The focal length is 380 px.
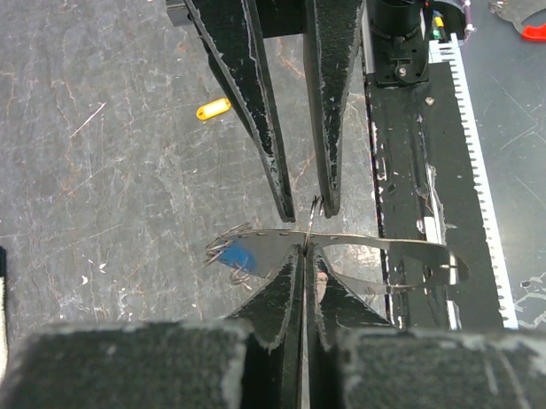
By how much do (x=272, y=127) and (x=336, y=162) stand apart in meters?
0.024

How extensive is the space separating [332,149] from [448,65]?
0.453m

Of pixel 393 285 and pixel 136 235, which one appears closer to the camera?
pixel 393 285

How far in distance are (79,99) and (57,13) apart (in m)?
0.193

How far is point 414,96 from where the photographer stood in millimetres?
482

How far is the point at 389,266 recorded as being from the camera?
41.3cm

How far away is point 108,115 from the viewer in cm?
56.2

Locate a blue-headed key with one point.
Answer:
(236, 257)

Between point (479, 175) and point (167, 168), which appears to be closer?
point (479, 175)

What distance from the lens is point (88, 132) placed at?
1.829ft

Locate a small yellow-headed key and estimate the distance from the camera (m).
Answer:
[213,109], 0.529 m

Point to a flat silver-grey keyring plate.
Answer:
(389,248)

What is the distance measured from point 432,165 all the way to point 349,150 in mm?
102

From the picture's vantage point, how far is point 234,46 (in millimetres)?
114

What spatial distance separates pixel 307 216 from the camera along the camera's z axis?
17.79 inches

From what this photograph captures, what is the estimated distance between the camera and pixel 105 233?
494 mm

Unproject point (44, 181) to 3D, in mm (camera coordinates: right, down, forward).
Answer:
(-303, -31, 539)

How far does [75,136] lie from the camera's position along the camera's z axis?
1.829 feet

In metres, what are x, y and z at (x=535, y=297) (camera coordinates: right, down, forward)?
(0.272, 0.096, 0.370)

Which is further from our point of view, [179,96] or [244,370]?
[179,96]
